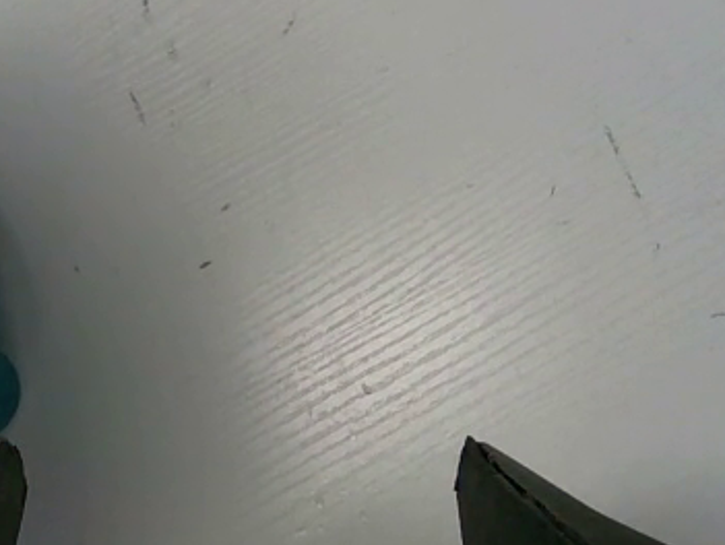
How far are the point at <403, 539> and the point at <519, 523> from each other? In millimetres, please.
153 millimeters
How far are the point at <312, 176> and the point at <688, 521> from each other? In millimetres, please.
164 millimeters
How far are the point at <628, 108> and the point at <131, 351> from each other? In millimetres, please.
186 millimeters
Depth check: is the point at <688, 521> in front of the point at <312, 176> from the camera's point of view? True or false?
true
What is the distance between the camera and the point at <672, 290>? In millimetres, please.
261 millimeters
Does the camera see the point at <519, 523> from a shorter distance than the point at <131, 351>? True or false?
true
